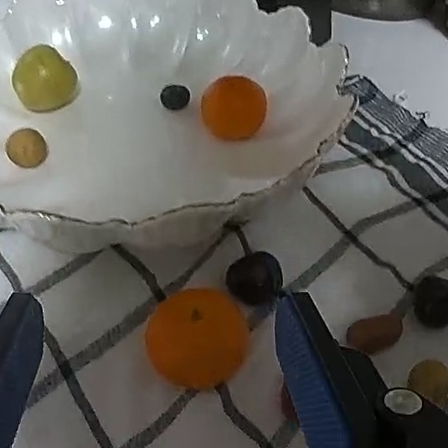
Question: With the gripper camera view in mind, would the orange at <195, 329> be wider than 30 millimeters? Reply YES or NO.
Answer: YES

Question: Does the scalloped bowl at <134, 171> have to shift right or left so it's in the horizontal middle of the photo?
Answer: right

Question: If someone slid the scalloped bowl at <134, 171> over to the orange at <195, 329>, would it travel up or down in the frame?
Answer: down

